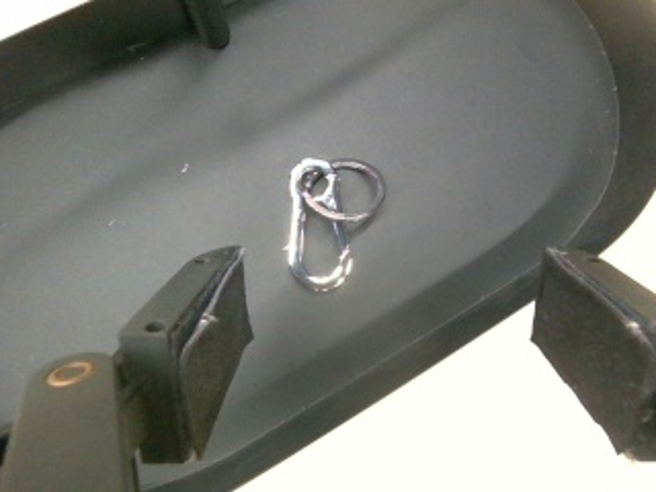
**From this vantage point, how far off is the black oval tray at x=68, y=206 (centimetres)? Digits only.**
16.7

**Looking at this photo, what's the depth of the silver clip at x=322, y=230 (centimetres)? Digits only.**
17.3

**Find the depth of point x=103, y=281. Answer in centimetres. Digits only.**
16.6

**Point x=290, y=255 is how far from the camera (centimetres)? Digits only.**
17.1

